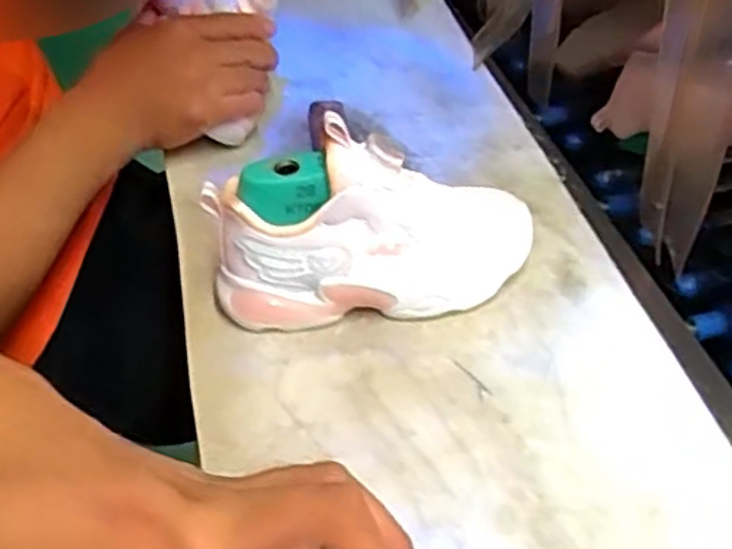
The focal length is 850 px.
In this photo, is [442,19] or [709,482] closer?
[709,482]

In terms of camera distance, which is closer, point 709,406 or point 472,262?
point 709,406

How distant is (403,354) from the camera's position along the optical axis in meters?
0.495

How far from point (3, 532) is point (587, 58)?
72.2cm

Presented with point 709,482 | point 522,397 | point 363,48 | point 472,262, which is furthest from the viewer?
point 363,48

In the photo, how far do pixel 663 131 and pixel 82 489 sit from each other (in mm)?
583

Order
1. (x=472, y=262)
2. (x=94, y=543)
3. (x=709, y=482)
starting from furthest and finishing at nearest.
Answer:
(x=472, y=262) → (x=709, y=482) → (x=94, y=543)

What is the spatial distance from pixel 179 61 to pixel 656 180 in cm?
37.1

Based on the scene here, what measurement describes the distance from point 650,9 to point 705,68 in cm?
19.0

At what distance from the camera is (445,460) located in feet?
1.444

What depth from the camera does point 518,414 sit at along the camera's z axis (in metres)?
0.460

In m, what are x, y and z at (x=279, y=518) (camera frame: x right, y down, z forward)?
(-0.025, 0.072, 0.250)

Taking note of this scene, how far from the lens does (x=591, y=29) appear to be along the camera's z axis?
83.8 cm

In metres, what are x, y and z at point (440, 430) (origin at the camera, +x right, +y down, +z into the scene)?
(0.040, 0.084, 0.453)

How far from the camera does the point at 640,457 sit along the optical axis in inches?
17.25

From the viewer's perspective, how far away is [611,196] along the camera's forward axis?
2.189ft

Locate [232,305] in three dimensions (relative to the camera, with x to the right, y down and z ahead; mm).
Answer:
(-79, 18, 504)

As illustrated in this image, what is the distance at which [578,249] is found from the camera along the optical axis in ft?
1.845

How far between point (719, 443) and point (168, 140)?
1.392ft

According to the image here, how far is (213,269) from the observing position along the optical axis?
55.5 centimetres

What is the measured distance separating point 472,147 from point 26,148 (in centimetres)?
32.7

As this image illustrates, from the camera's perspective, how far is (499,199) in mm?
536

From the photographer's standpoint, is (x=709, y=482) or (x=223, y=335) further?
(x=223, y=335)
